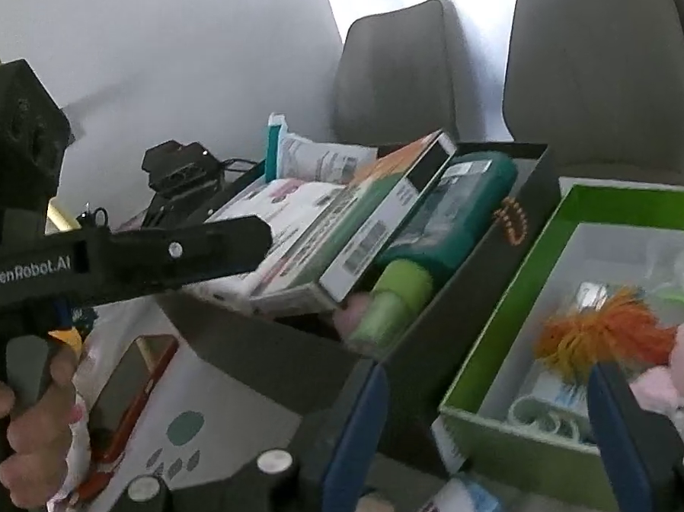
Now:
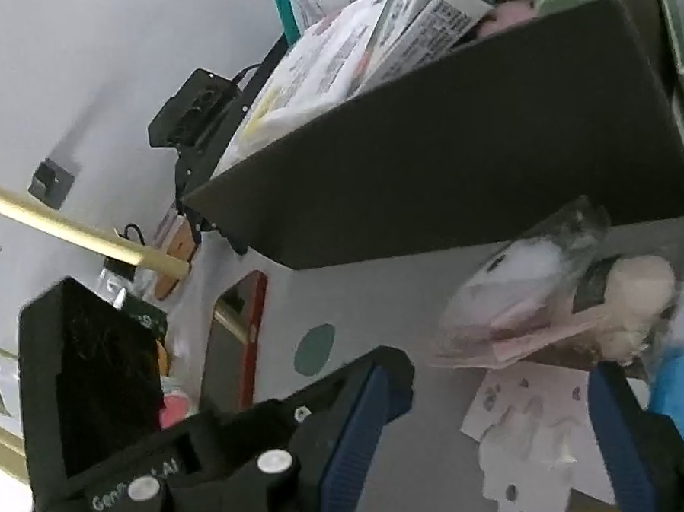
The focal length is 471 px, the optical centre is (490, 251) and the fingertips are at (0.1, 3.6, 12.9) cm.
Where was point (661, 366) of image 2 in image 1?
out of view
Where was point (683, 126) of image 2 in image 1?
[443, 433]
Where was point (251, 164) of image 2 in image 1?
[180, 295]
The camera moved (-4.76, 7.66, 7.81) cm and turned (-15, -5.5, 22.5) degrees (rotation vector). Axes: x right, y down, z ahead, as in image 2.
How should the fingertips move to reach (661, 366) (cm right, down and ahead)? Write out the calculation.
In image 1: out of view, so can't triangulate
Depth ≈ 13.9 cm
Right of the camera ≈ 5.4 cm
Down from the camera ≈ 3.7 cm
From the fingertips = (right, down, depth) - fingertips = (5.4, 3.7, 13.9) - (0.1, 3.6, 12.9) = (5.3, 0.1, 1.0) cm
Between the fingers? no
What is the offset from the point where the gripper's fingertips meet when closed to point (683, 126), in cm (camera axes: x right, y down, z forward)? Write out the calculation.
In image 1: (443, 433)
Lens distortion: too large to triangulate
Depth ≈ 15.9 cm
Right of the camera ≈ 7.2 cm
Down from the camera ≈ -4.6 cm
From the fingertips = (right, down, depth) - fingertips = (7.2, -4.6, 15.9) - (0.1, 3.6, 12.9) = (7.1, -8.2, 3.0) cm
Between the fingers? no
